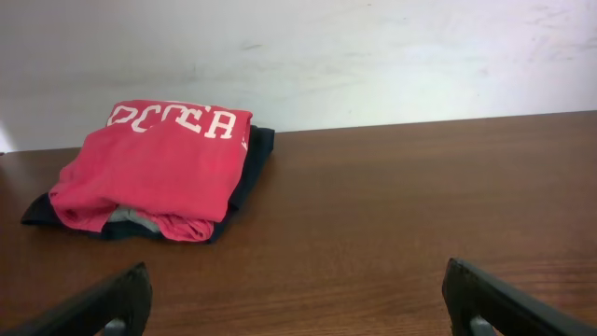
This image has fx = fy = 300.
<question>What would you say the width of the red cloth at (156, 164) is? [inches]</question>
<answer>I'd put it at 8 in.</answer>
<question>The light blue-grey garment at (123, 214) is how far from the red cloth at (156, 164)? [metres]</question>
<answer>About 0.07 m.</answer>
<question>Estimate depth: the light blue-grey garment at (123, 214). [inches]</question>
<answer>Close to 13 in.</answer>
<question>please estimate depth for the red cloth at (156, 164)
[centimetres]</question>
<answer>It's 35 cm away.</answer>
